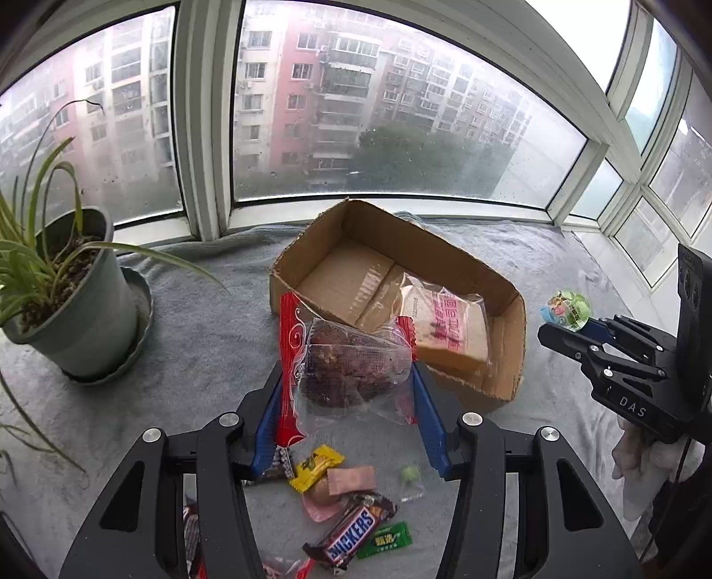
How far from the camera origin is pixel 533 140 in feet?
1.367

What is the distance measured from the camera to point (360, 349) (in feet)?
0.329

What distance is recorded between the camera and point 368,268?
1.122ft

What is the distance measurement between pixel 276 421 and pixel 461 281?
0.308m

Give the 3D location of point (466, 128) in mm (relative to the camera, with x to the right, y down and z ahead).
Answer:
(192, -278, 364)

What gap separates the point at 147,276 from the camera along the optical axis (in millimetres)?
263

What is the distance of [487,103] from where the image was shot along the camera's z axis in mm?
329

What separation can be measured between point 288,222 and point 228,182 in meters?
0.100

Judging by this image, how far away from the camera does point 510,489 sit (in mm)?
198

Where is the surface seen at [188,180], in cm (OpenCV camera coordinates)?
(-18.1, -12.9, 24.7)

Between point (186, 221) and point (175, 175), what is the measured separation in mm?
66

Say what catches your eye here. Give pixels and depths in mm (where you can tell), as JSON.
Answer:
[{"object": "yellow candy", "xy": [318, 466], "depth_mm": 183}, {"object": "potted spider plant", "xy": [71, 307]}, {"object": "cardboard box", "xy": [511, 351], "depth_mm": 257}, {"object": "small green packet", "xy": [384, 538]}]

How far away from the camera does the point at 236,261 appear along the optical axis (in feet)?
1.018

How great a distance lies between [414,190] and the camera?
0.447 metres

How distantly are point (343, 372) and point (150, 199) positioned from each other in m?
0.357

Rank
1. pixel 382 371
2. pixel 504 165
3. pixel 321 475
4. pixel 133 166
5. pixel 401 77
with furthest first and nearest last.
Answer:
pixel 504 165 → pixel 401 77 → pixel 133 166 → pixel 321 475 → pixel 382 371

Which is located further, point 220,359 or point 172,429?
point 220,359

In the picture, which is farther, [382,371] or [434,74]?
[434,74]
